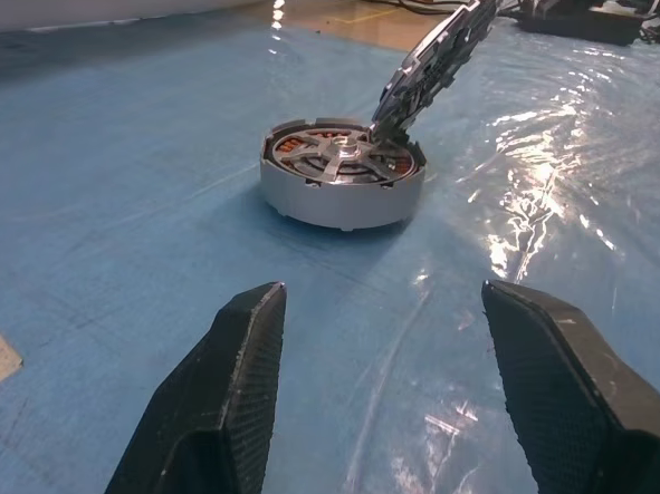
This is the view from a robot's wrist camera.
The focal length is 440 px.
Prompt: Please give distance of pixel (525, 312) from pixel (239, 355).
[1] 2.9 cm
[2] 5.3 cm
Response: 2

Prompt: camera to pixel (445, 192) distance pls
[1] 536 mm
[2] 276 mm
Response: 2

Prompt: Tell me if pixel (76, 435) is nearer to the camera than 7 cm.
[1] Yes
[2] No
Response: 2

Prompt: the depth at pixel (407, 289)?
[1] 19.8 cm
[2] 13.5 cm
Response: 1

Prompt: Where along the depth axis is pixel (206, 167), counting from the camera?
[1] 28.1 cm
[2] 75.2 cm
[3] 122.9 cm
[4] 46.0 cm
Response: 1

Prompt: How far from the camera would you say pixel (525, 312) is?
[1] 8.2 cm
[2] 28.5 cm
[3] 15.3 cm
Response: 1

